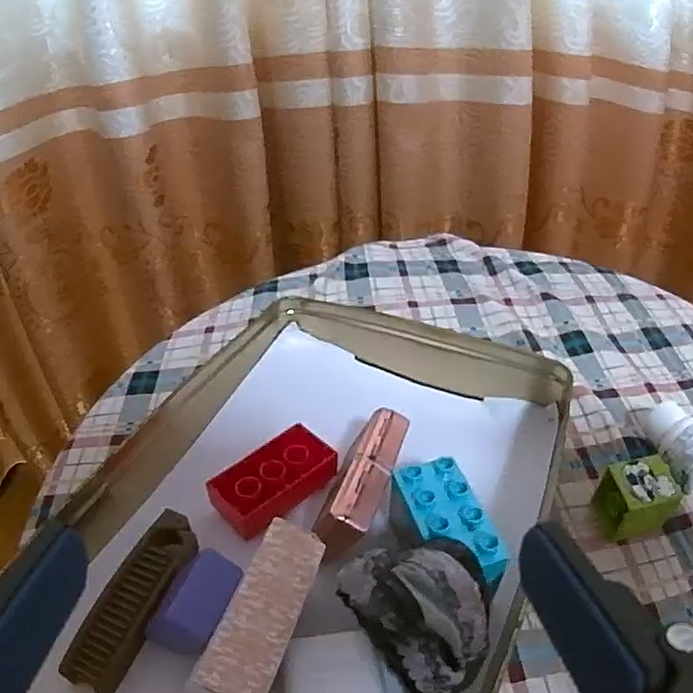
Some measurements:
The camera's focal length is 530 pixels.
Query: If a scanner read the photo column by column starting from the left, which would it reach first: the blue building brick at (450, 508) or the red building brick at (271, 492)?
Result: the red building brick
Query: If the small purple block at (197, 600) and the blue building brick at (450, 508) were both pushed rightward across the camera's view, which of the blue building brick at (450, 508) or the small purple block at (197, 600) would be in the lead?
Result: the blue building brick
